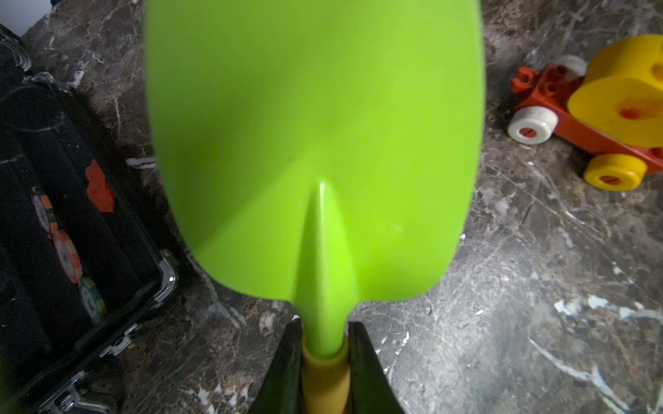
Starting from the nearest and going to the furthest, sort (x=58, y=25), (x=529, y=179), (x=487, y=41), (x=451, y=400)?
(x=451, y=400) < (x=529, y=179) < (x=487, y=41) < (x=58, y=25)

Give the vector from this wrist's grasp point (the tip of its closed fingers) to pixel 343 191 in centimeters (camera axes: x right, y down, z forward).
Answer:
(0.4, -5.2, -4.4)

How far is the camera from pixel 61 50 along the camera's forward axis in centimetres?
23.5

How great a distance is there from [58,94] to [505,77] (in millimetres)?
380

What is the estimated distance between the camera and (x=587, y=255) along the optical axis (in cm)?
17.5

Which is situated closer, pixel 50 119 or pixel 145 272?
pixel 145 272

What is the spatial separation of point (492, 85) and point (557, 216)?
114 millimetres

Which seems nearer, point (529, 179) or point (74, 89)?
point (529, 179)

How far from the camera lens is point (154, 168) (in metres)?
0.206

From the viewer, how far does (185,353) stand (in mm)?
78

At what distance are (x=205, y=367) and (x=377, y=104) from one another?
0.701 ft

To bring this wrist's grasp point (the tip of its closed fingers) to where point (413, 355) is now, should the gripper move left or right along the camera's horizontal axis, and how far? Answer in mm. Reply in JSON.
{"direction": "right", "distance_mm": 64}

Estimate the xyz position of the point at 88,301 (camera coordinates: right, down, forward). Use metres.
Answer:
(-0.171, 0.068, 0.167)

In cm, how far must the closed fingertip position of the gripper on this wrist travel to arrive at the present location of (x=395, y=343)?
10.4

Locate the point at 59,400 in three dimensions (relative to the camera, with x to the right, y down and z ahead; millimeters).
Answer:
(-168, 119, 147)

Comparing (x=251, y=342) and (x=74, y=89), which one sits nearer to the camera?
(x=251, y=342)

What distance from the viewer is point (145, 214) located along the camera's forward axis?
181mm

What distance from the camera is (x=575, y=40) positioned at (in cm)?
20.6

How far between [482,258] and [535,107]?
0.112 metres

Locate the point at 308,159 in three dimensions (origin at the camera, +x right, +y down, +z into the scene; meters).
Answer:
(-0.004, -0.008, 0.048)

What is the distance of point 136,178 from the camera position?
20.3 cm

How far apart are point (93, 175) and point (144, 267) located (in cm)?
8.1

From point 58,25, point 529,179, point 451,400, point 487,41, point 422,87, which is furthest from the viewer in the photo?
point 58,25

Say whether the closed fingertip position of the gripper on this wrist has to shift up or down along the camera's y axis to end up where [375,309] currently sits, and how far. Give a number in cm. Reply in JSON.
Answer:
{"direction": "down", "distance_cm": 2.7}

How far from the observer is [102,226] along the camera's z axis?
187 mm

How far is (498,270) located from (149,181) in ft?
0.970

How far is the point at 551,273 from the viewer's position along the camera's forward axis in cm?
17.4
